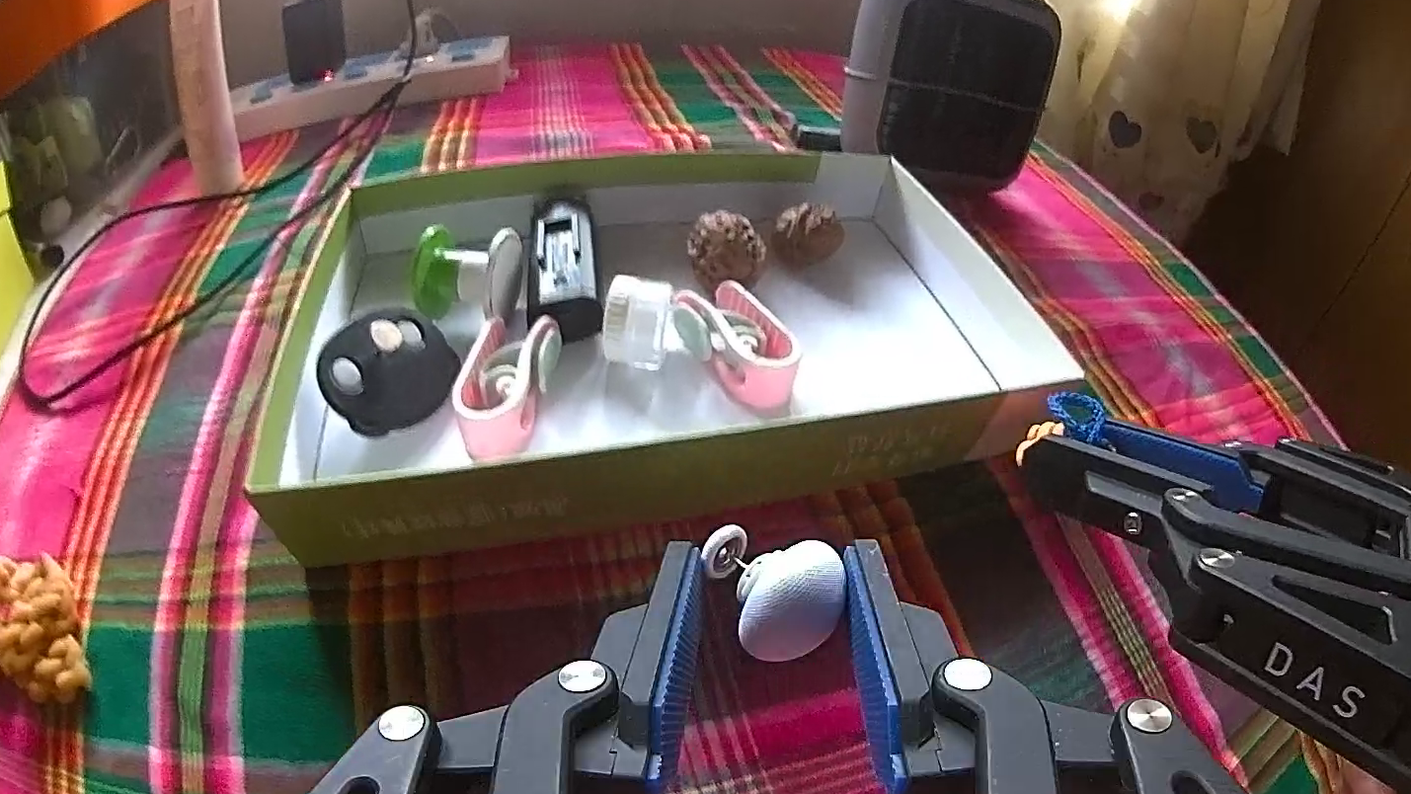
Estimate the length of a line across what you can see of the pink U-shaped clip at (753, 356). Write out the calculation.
Real size ≈ 4.0 cm
Endpoints: (710, 303), (789, 399)
Size in pixels = √((789 - 710)² + (399 - 303)²) = 124 px
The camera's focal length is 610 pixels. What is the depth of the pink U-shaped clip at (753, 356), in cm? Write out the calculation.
Distance = focal length · real size / size in pixels = 610 · 4.0 / 124 = 19.7 cm
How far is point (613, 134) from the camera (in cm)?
31.1
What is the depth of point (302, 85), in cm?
29.1
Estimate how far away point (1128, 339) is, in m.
0.264
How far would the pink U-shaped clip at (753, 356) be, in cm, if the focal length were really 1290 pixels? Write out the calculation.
Distance = focal length · real size / size in pixels = 1290 · 4.0 / 124 = 41.6 cm
